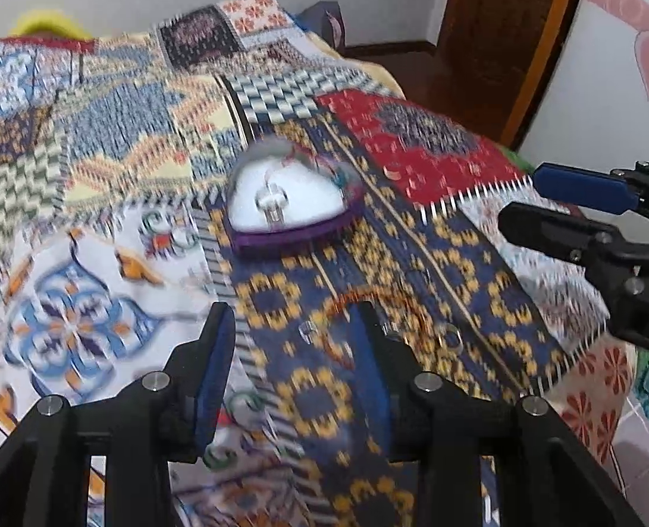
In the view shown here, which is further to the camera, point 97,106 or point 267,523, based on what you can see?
point 97,106

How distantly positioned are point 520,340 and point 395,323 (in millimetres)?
88

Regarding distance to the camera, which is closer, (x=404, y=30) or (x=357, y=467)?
(x=357, y=467)

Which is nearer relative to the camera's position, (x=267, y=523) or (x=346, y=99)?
(x=267, y=523)

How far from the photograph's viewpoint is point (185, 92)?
0.326 m

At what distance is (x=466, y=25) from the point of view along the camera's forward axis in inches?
63.94

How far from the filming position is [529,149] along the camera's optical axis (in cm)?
113.0

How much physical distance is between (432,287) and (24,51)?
0.677m

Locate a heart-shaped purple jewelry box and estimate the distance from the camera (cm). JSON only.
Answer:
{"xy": [292, 208], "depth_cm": 24.6}

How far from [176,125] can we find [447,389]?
0.317 m

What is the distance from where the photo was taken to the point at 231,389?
0.570ft

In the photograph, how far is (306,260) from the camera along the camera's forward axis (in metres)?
0.249

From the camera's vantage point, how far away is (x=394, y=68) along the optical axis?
1.779 meters

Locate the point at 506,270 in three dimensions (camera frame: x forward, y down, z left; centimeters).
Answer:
(24.4, 0.8, -13.3)

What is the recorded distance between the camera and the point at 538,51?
87.6 centimetres

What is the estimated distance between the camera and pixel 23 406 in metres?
0.126

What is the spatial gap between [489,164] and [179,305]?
0.305 meters

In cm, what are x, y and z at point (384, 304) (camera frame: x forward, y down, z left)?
(23.0, 2.6, -3.8)

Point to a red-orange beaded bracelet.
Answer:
[352, 306]
